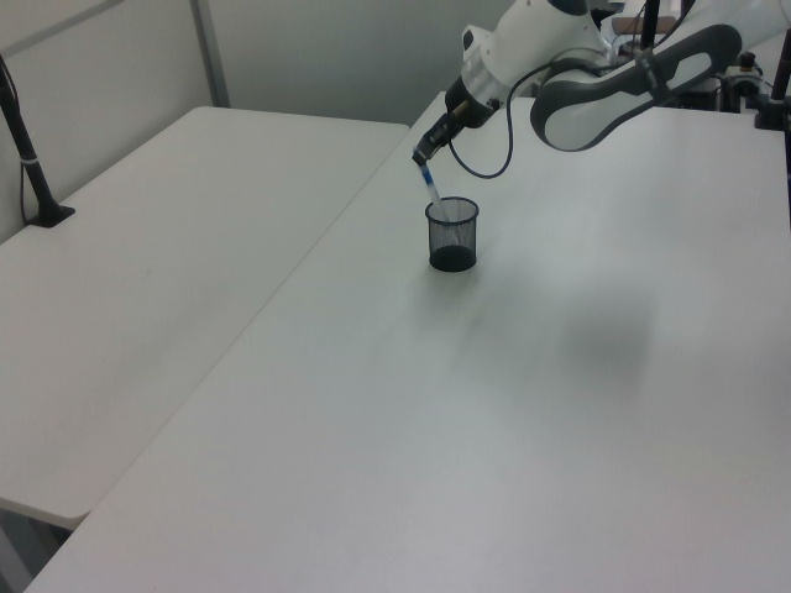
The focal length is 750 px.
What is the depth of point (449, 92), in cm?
110.6
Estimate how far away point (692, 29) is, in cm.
87.0
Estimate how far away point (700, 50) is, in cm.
86.8
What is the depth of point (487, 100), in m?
1.057
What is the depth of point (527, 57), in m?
0.987
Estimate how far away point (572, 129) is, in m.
0.954
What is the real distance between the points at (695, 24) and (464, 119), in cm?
34.2
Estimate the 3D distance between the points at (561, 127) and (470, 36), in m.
0.229
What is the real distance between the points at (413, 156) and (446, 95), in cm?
13.6
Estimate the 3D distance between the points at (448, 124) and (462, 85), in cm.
6.2
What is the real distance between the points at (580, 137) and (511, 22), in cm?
17.6
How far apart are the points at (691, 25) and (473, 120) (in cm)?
32.8
